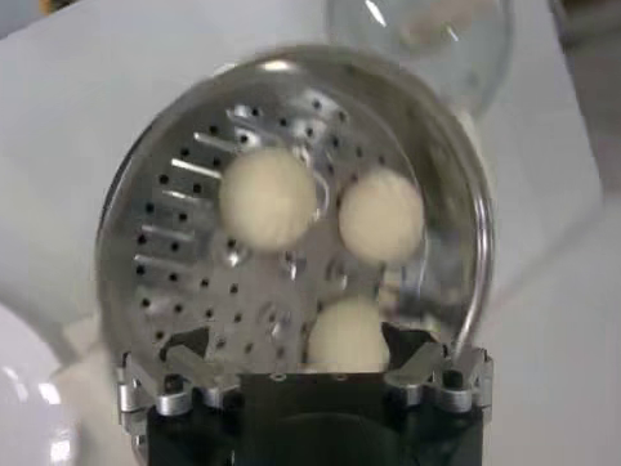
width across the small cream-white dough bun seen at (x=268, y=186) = 6.9cm
